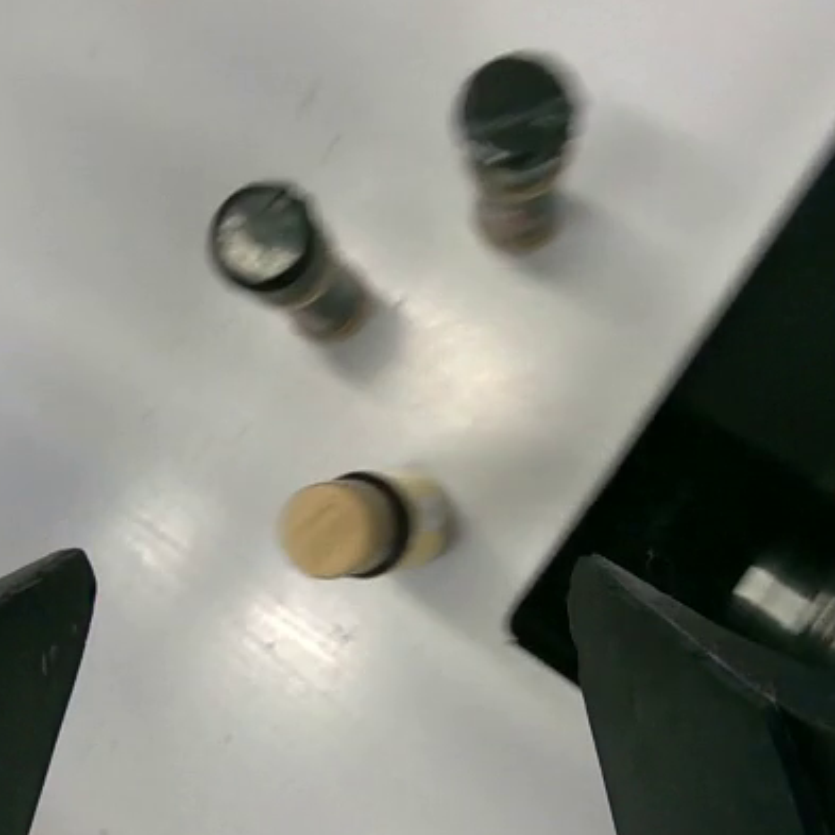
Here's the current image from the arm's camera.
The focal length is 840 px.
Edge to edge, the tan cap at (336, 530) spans 0.032 m.
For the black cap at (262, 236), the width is 0.040 m.
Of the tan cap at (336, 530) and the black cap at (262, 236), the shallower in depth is the tan cap.
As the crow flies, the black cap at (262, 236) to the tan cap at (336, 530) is 0.118 m.
